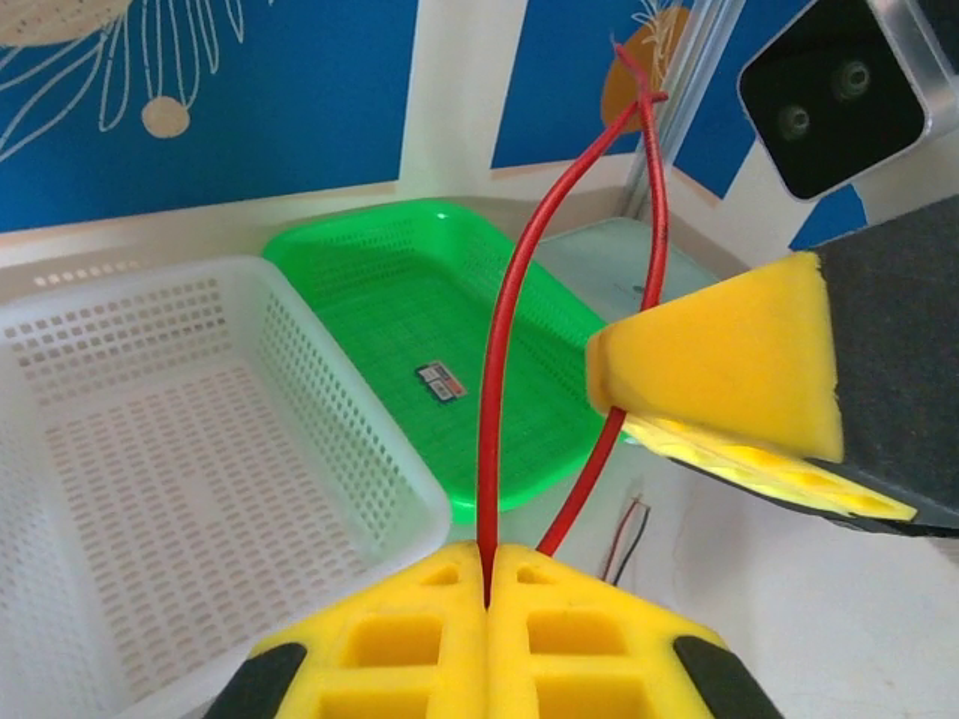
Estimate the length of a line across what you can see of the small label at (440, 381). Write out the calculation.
True span ≈ 4.9 cm
Opposite edges: (426, 366), (456, 398)
Span in pixels = √((456 - 426)² + (398 - 366)²) = 44 px
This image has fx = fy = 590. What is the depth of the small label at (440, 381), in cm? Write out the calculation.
Distance = focal length · true span / span in pixels = 590 · 4.9 / 44 = 65.7 cm
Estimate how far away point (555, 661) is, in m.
0.061
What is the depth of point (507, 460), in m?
0.571
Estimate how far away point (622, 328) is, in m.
0.108
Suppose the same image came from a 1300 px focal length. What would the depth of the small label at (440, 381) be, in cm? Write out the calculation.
Distance = focal length · true span / span in pixels = 1300 · 4.9 / 44 = 144.8 cm
